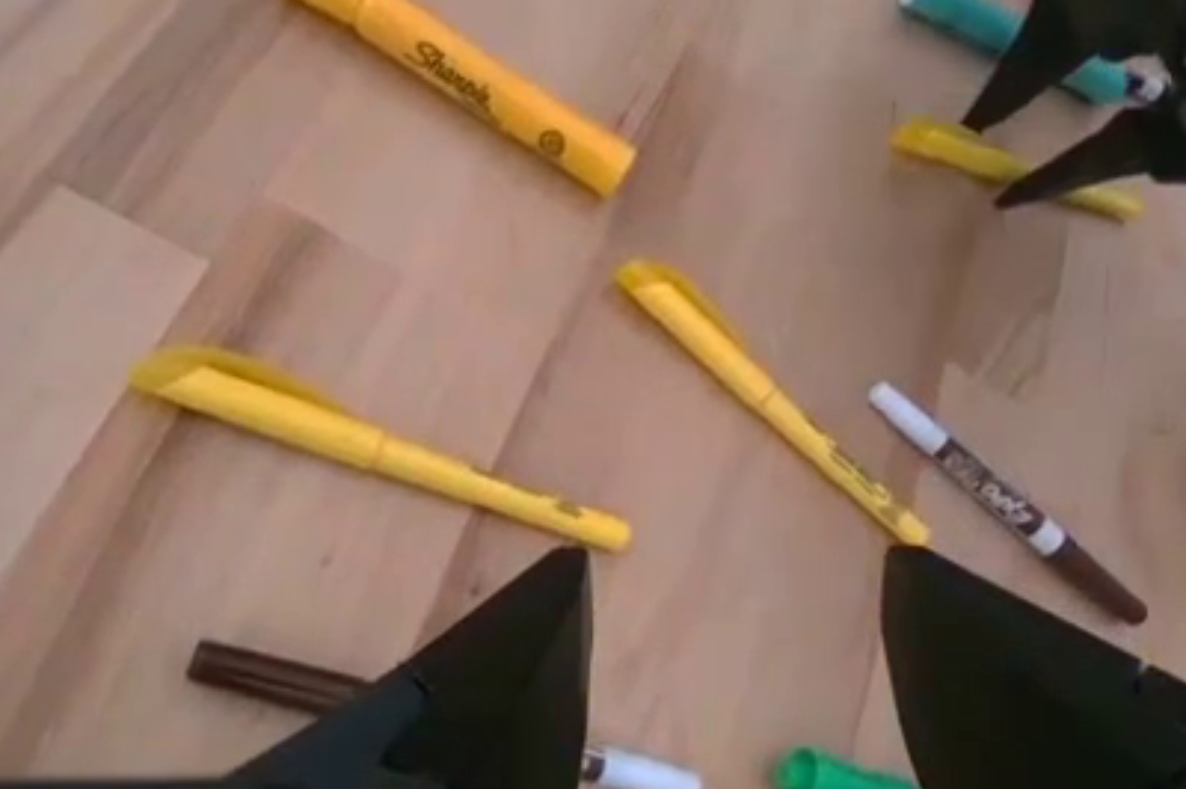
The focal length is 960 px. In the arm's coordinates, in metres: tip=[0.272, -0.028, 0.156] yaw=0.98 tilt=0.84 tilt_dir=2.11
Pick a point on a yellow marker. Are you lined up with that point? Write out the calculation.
Yellow marker: pixel (206, 378)
Where the gripper would land if lowered straight down: (425, 723)
Error right in the image ≈ -0.065 m
Error up in the image ≈ 0.079 m
Image right, in the arm's axes = (cos(yaw), sin(yaw)) = (cos(0.98), sin(0.98)) = (0.557, 0.830)
Image up, in the arm's axes = (-sin(yaw), cos(yaw)) = (-0.830, 0.557)
Move = error right * image right + error up * image up = -0.065 * (0.557, 0.830) + 0.079 * (-0.830, 0.557) = (-0.102, -0.010) m
New position = tip + move = (0.272, -0.028) + (-0.102, -0.010) = (0.170, -0.038) m
Distance to move = sqrt((-0.102)^2 + (-0.010)^2) = 0.102 m
Lined up (within 0.02 m)? 0.102 >= 0.02, so no
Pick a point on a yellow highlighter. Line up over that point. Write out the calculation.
Yellow highlighter: pixel (653, 283)
Where the gripper would land if lowered straight down: (425, 723)
Error right in the image ≈ 0.057 m
Error up in the image ≈ 0.134 m
Image right, in the arm's axes = (cos(yaw), sin(yaw)) = (cos(0.98), sin(0.98)) = (0.557, 0.830)
Image up, in the arm's axes = (-sin(yaw), cos(yaw)) = (-0.830, 0.557)
Move = error right * image right + error up * image up = 0.057 * (0.557, 0.830) + 0.134 * (-0.830, 0.557) = (-0.079, 0.122) m
New position = tip + move = (0.272, -0.028) + (-0.079, 0.122) = (0.193, 0.094) m
Distance to move = sqrt((-0.079)^2 + 0.122^2) = 0.145 m
Lined up before the move (within 0.02 m)? 0.145 >= 0.02, so no
